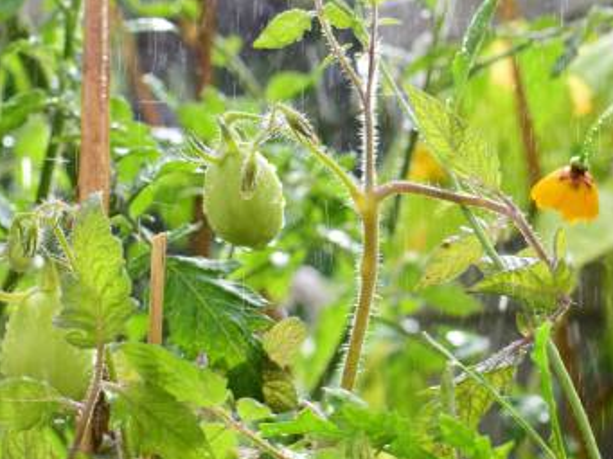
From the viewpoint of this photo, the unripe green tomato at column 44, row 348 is 0.970 m away.
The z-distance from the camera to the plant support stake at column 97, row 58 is 1.071 m.
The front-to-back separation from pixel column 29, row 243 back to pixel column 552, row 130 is 1.077 m.
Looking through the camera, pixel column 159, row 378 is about 0.926 m away.
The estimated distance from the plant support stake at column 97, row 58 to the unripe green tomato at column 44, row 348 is 0.174 m.
